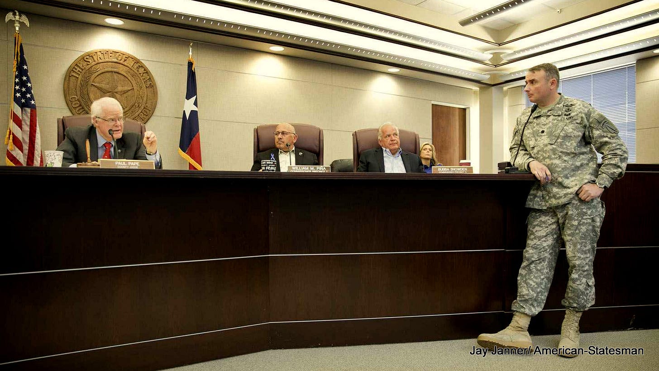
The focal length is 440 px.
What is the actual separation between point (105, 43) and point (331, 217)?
137 inches

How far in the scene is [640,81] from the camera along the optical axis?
568cm

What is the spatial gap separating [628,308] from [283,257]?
219 centimetres

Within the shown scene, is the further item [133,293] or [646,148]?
[646,148]

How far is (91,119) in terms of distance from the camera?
111 inches

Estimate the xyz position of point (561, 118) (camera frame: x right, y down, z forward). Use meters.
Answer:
(1.28, -0.37, 2.42)

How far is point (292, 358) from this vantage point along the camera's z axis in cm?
223

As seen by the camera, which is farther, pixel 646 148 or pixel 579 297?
pixel 646 148

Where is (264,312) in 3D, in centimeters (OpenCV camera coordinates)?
(-35, 67, 232)

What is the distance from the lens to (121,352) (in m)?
1.99

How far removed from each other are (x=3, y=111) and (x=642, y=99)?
23.8ft

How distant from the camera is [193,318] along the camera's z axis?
2.15m

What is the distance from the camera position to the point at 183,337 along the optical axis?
2133 mm

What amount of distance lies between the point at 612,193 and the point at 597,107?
4.49 metres

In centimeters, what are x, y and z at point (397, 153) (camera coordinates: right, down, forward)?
(58, -27, 370)

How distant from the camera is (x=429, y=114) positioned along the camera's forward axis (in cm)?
680

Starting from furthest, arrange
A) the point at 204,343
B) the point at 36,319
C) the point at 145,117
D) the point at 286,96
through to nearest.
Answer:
the point at 286,96 > the point at 145,117 > the point at 204,343 > the point at 36,319

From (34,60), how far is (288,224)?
3.42m

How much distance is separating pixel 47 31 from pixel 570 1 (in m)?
5.91

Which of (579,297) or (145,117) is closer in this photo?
(579,297)

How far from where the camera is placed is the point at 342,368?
2.11 m

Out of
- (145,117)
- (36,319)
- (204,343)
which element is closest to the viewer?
(36,319)

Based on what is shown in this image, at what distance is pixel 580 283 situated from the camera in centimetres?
235
